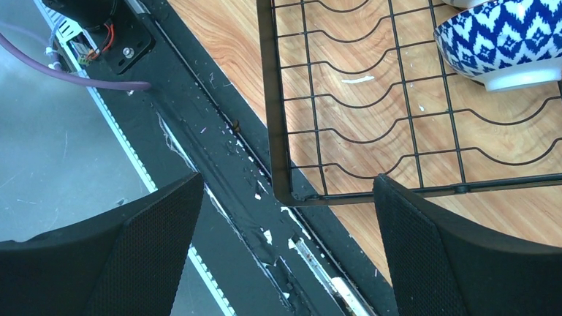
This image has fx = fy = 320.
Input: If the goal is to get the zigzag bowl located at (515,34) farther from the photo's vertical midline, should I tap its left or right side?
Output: Left
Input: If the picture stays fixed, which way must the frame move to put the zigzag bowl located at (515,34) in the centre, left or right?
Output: Right
